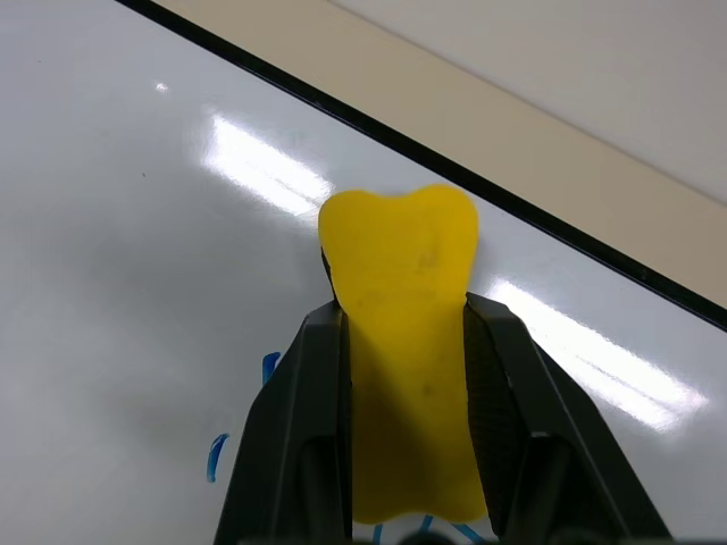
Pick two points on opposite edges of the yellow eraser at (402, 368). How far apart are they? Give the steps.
Real size ~ 6.6 cm
Edges: (397, 195), (407, 513)
Apparent size = sqrt((407 - 397)**2 + (513 - 195)**2) = 318 px
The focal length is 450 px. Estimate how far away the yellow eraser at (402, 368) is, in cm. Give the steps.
Depth = focal length * real size / apparent size = 450 * 6.6 / 318 = 9.3 cm
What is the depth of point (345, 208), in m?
0.097
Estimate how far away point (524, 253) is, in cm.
11.1
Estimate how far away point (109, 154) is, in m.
0.120
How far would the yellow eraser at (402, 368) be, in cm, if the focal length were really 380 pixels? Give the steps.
Depth = focal length * real size / apparent size = 380 * 6.6 / 318 = 7.9 cm
